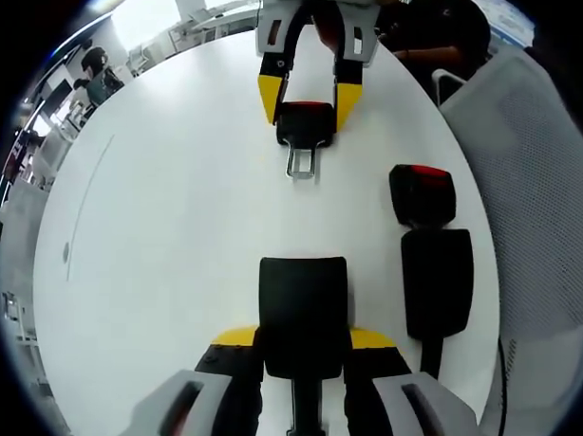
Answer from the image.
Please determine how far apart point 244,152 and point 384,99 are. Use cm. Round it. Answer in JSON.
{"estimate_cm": 18}

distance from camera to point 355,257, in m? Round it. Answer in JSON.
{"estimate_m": 0.13}

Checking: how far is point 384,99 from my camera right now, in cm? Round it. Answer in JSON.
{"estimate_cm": 20}

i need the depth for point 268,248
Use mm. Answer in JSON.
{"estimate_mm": 142}

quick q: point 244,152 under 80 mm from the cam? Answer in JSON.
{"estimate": false}

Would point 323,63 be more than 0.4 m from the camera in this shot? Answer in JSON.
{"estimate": false}

